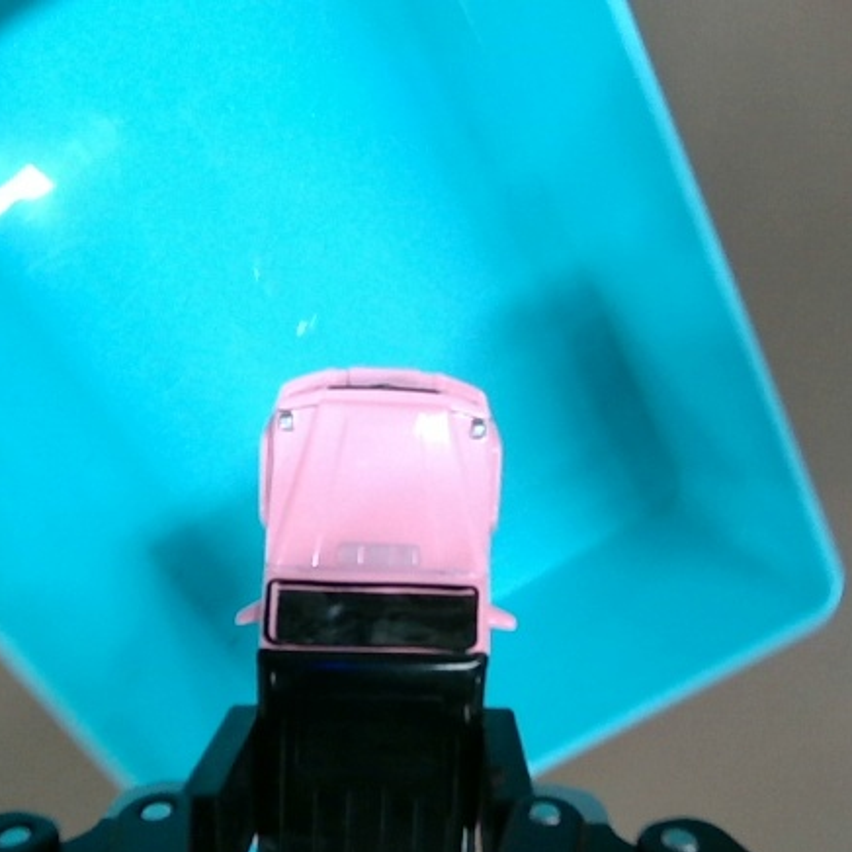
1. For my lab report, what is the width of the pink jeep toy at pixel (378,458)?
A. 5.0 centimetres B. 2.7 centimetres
A
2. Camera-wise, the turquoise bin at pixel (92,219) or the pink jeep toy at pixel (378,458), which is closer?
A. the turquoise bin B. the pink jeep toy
B
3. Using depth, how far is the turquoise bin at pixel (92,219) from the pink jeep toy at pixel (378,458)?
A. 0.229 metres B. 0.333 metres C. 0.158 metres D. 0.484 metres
C
